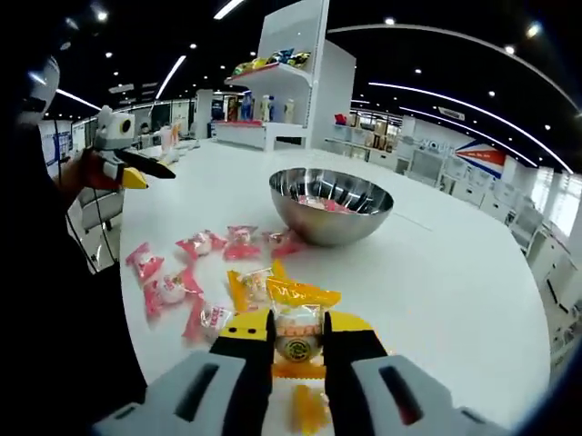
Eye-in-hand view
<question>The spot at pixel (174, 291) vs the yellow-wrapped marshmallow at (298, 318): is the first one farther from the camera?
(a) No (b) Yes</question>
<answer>(b) Yes</answer>
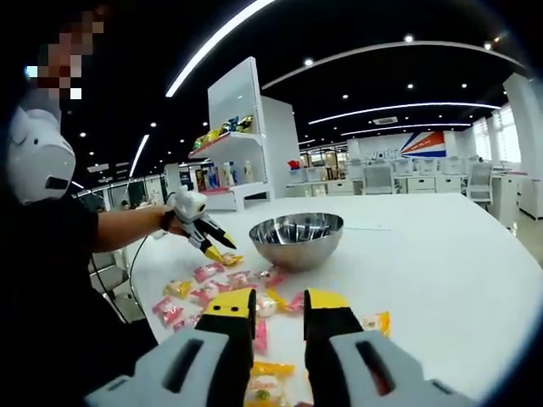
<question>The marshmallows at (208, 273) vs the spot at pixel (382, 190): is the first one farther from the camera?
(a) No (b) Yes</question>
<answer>(a) No</answer>
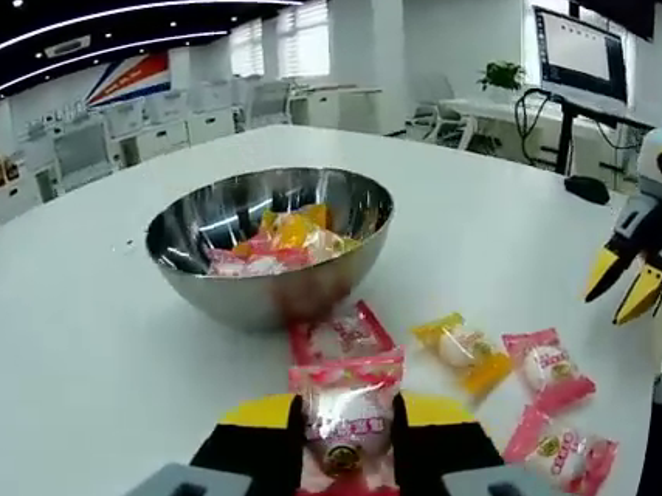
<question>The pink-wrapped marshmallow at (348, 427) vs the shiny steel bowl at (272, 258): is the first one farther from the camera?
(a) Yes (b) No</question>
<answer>(b) No</answer>
